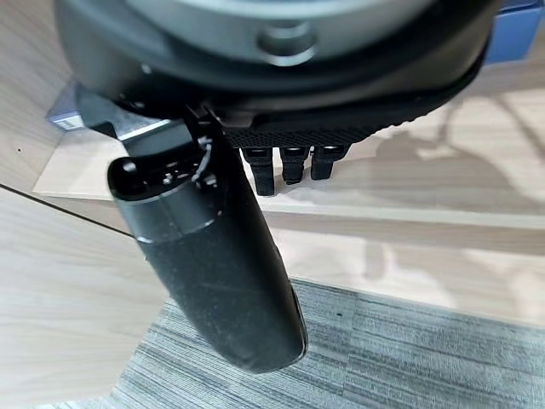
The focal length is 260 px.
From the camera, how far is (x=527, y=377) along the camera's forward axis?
0.405 m

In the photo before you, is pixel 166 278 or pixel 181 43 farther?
pixel 166 278

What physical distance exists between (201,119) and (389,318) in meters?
0.561

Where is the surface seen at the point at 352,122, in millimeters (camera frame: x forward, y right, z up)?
(64, 20, 23)

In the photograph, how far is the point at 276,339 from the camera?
0.300 feet

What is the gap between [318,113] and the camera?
0.062 meters

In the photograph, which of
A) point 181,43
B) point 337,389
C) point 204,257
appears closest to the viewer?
point 181,43

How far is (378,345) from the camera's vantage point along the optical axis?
0.502 metres

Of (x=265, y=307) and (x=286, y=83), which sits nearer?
(x=286, y=83)

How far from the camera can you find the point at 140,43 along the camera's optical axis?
0.144ft

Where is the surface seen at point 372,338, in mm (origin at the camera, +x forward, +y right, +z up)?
(510, 199, -249)

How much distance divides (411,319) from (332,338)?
158 mm

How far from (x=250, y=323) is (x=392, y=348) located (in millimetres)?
525

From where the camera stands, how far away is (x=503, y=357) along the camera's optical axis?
0.426 m

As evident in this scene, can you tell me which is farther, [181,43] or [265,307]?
[265,307]

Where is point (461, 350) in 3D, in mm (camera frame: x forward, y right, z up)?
(453, 334, -243)

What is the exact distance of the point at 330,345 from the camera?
1.746 ft

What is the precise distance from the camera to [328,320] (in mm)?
549

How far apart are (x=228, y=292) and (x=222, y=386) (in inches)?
25.06

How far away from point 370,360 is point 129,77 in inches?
23.12

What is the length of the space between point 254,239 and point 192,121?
0.033 metres

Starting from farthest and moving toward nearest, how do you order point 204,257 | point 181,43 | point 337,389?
point 337,389, point 204,257, point 181,43

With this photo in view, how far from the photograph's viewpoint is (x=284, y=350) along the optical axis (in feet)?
0.321
